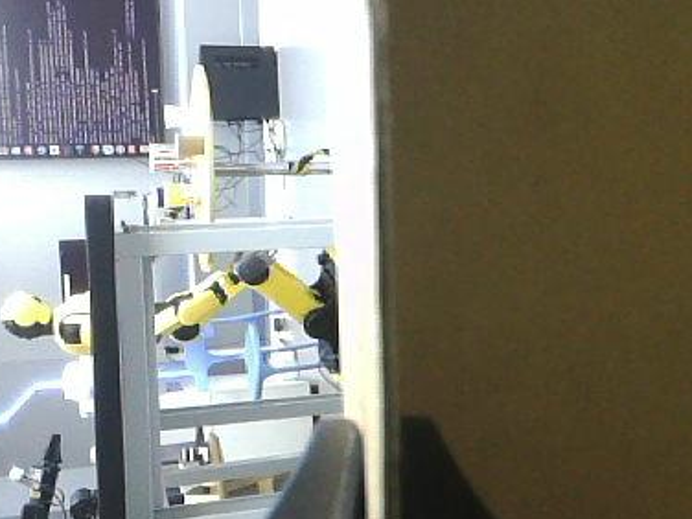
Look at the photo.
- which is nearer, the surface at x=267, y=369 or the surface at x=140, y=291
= surface at x=140, y=291
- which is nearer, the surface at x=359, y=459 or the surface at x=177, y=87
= surface at x=359, y=459
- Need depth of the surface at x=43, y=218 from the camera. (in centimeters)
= 515
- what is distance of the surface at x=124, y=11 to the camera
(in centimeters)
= 513
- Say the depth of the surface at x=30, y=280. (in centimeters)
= 517
